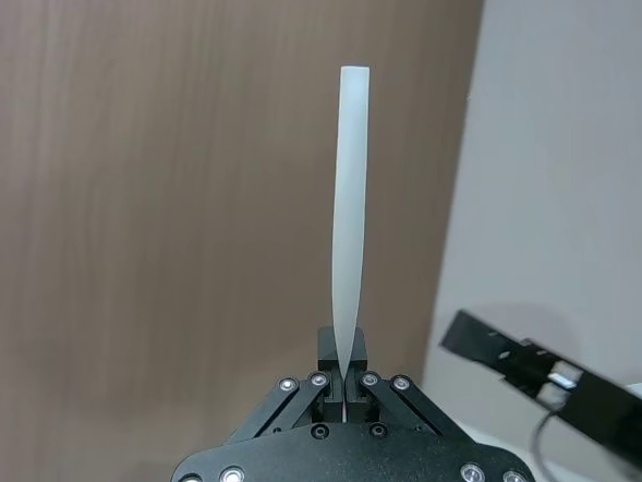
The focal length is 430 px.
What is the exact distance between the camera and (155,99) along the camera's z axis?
13.43 inches

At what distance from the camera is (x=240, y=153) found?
1.356ft

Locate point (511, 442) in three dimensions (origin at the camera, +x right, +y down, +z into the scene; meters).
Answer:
(0.350, 0.369, 0.774)

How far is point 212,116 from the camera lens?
15.08 inches

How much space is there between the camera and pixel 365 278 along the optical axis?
2.041ft

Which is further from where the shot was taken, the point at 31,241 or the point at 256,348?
the point at 256,348

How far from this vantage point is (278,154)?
45.1 centimetres

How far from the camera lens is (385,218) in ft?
2.07

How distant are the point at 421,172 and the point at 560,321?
1.087 ft

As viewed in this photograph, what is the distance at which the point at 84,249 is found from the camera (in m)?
0.32

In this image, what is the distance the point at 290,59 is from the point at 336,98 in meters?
0.08

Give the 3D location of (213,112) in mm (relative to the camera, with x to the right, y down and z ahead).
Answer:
(-96, -114, 383)

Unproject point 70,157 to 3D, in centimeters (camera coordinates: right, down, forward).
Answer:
(-17.7, -5.9, 30.2)

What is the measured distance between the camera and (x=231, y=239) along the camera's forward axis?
1.396 feet

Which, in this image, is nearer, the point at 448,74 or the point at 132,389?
the point at 132,389

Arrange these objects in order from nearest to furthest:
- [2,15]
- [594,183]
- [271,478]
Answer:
1. [271,478]
2. [2,15]
3. [594,183]

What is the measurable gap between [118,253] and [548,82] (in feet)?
2.26

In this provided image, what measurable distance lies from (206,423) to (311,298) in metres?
0.19

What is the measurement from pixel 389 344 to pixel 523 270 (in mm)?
259

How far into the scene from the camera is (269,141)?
0.44 metres

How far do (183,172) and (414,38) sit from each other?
1.323ft

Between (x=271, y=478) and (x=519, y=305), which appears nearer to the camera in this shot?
(x=271, y=478)

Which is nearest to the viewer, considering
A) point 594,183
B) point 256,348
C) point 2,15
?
point 2,15
